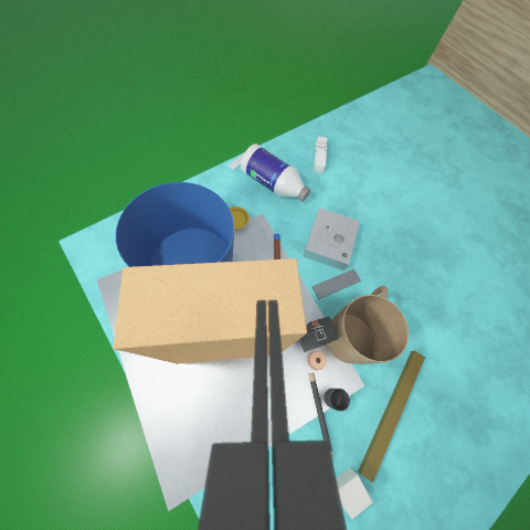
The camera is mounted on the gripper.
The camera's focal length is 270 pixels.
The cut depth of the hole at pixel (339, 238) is 1.3 cm.
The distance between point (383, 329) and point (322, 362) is 11.5 cm.
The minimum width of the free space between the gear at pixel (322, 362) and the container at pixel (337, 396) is 3.2 cm.
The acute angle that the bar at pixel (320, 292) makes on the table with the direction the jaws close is 23 deg.
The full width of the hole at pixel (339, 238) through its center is 2.2 cm.
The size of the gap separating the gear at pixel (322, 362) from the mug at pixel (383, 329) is 1.5 cm.
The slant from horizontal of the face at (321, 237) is 0 deg.
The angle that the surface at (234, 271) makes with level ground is 0 deg.
